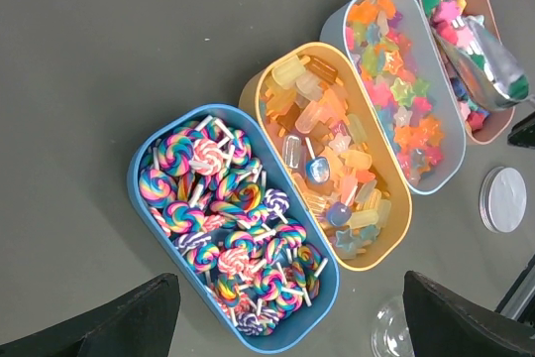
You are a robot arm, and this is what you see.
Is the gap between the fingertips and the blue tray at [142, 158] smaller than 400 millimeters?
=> Yes
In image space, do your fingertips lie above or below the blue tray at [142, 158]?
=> Below
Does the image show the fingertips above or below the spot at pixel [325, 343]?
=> Above
